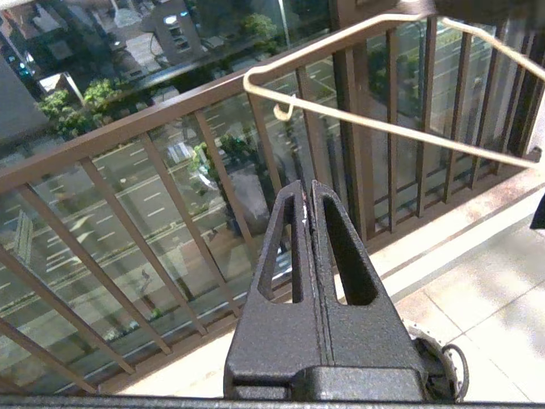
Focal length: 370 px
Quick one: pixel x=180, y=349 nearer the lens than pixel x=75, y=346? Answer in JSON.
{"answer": false}
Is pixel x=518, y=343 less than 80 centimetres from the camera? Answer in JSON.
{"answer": false}
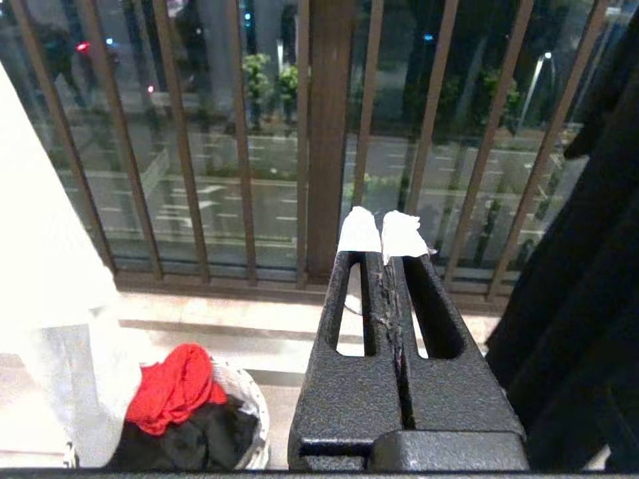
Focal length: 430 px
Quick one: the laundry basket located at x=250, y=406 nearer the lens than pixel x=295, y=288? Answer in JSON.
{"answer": true}
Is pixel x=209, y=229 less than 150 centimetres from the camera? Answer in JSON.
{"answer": true}
